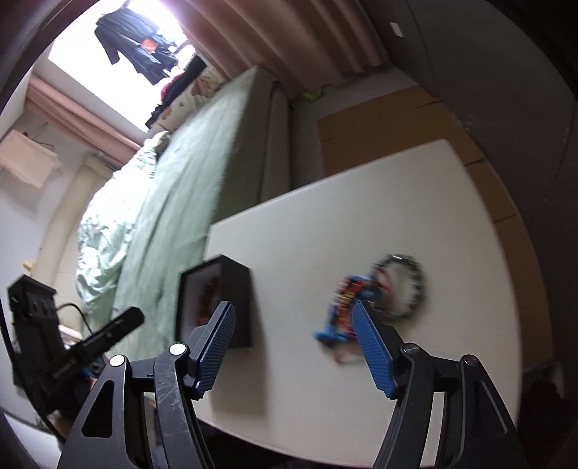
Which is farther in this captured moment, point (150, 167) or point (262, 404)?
point (150, 167)

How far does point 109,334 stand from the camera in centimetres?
12.6

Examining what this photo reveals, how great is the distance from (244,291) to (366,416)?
214 mm

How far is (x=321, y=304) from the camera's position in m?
0.236

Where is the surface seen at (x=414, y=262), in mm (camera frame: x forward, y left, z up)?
(191, -119, -13)

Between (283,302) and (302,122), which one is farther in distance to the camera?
(302,122)

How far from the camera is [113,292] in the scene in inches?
29.98

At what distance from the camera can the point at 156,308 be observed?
44.6 cm

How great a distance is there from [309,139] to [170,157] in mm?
811

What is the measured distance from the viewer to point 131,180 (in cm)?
114.0

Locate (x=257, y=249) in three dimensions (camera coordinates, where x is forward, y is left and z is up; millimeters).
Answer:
(328, 50, -2)

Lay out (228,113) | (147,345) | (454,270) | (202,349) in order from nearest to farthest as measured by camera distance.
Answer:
(202,349) < (454,270) < (147,345) < (228,113)

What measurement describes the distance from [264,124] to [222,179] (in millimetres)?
479

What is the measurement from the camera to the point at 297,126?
1.254 meters

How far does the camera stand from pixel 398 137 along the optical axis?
0.798 m

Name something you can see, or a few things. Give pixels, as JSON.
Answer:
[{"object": "box", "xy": [238, 307]}]

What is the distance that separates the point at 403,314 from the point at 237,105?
949 millimetres

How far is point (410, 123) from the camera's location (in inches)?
30.95
